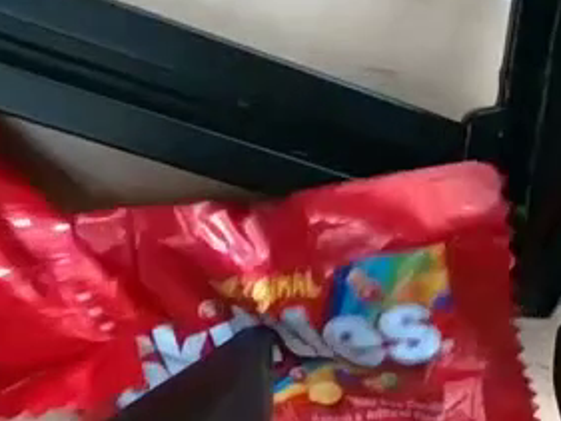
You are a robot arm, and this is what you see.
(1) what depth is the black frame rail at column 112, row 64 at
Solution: 98 millimetres
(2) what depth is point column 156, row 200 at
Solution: 117 millimetres
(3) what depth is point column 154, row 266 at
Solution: 102 millimetres
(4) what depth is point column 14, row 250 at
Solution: 103 millimetres
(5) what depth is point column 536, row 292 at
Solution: 94 millimetres
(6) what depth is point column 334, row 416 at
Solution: 106 millimetres
